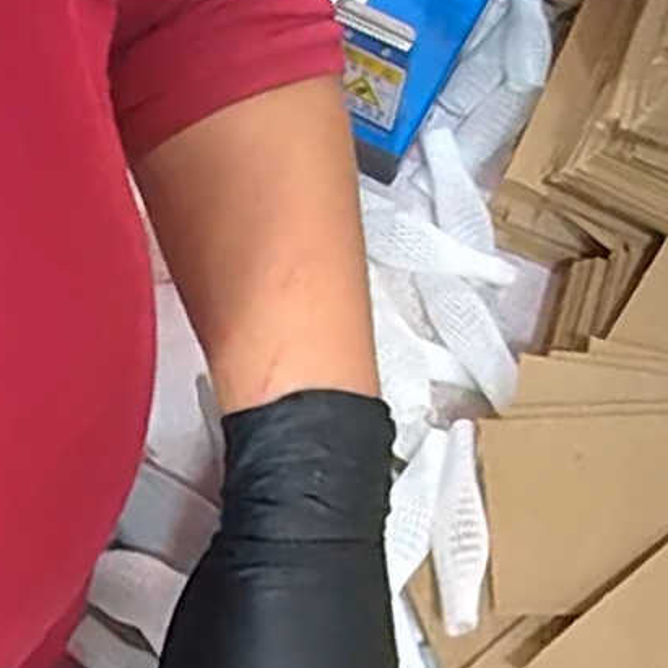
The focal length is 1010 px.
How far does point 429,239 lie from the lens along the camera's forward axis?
1.718ft

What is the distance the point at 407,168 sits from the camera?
566 millimetres

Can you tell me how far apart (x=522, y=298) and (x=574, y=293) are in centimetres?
3.7

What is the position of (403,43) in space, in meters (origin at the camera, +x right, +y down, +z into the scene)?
(0.032, -0.133, 0.449)

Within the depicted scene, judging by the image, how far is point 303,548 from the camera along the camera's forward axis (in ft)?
1.007

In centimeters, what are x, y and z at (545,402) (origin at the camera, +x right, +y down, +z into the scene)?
(9.2, 2.7, 45.7)

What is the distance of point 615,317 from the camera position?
465mm

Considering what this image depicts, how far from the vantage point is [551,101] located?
1.682 ft

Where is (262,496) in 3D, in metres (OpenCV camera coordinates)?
(-0.021, 0.046, 0.310)

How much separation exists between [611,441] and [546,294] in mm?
113

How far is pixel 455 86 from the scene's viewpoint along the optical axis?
0.566 m

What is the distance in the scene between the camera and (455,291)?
52.1 centimetres

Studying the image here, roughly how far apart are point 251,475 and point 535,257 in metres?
0.283

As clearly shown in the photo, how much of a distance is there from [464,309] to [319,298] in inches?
8.18

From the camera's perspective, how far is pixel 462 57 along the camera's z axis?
57.2cm

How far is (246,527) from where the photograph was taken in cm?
31.1

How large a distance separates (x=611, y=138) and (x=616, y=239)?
0.245ft
